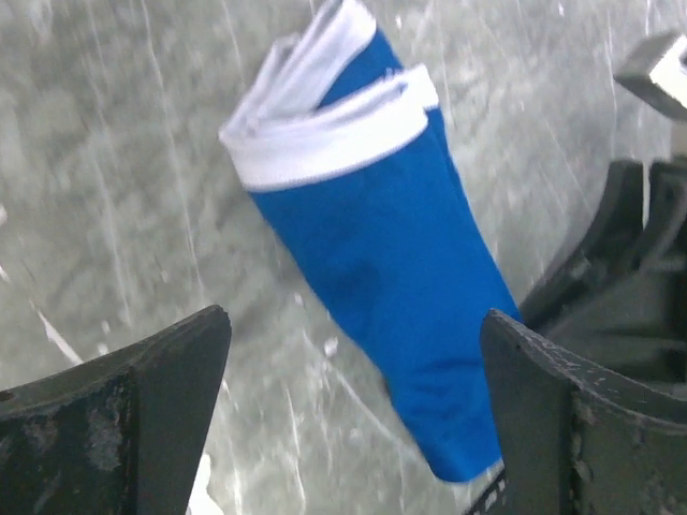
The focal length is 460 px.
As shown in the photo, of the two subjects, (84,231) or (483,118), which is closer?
(84,231)

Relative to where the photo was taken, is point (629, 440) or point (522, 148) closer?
point (629, 440)

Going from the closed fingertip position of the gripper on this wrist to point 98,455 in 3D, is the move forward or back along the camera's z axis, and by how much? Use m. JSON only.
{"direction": "back", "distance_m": 0.070}

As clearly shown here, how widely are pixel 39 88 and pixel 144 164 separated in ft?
0.140

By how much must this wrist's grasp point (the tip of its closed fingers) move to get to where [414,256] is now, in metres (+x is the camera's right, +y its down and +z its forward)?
(0.031, -0.019, 0.070)

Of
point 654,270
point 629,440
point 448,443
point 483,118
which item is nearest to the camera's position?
point 629,440

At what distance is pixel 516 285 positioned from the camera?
0.915 ft

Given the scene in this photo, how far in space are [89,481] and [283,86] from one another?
0.177m

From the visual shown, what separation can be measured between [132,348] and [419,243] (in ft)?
0.468

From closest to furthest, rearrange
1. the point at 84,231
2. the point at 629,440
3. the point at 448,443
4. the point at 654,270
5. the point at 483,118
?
the point at 629,440
the point at 84,231
the point at 654,270
the point at 448,443
the point at 483,118

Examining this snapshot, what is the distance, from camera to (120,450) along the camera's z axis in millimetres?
86

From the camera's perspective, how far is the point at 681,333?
0.670ft

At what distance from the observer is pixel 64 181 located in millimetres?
179

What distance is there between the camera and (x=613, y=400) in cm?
7.3

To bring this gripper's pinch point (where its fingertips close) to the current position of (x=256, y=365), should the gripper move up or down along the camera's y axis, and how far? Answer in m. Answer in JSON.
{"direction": "down", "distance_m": 0.030}

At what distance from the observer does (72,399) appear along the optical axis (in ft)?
0.252

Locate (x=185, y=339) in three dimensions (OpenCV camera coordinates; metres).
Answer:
(-0.038, 0.020, 0.114)

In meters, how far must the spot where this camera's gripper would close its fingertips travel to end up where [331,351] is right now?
0.081

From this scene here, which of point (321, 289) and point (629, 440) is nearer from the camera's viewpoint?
point (629, 440)

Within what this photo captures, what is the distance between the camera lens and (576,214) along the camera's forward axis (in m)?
0.304

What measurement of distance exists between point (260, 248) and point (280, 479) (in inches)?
4.19

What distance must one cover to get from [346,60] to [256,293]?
115mm

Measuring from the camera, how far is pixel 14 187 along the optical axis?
0.172 m

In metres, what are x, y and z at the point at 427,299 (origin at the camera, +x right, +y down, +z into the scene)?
(0.041, 0.021, 0.223)

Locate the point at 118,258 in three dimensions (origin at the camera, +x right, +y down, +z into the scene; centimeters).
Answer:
(-8.8, 0.0, 18.6)

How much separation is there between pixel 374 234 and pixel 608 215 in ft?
0.432

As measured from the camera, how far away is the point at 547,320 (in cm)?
24.8
